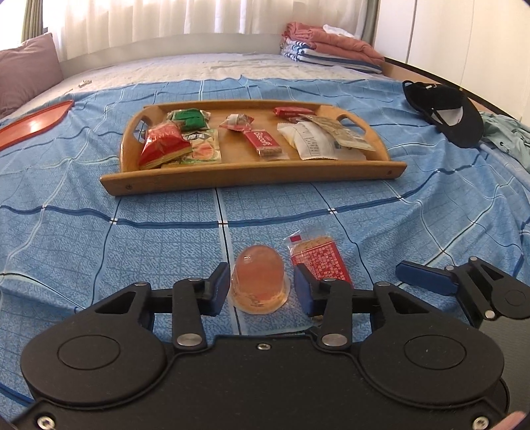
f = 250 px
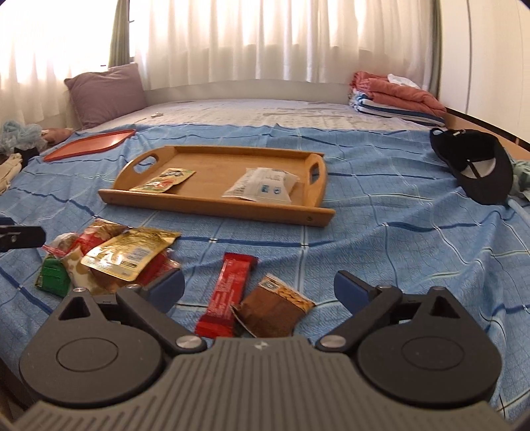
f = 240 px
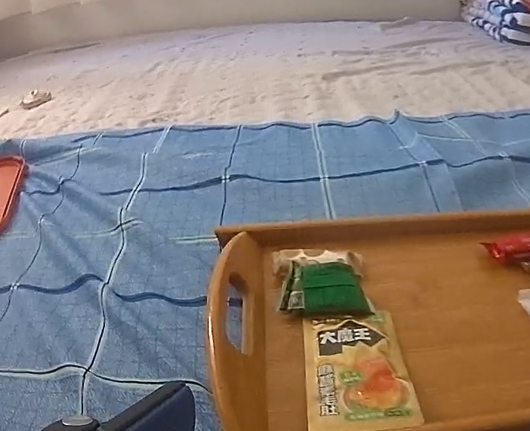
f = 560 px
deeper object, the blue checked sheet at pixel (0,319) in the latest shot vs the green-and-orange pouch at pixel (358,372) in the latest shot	blue checked sheet
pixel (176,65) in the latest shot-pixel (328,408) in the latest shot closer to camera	pixel (328,408) in the latest shot
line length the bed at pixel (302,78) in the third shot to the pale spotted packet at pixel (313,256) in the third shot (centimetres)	64.8
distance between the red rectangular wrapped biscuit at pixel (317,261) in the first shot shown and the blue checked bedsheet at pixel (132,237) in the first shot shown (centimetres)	15.5
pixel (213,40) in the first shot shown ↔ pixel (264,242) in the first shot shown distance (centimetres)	155.3
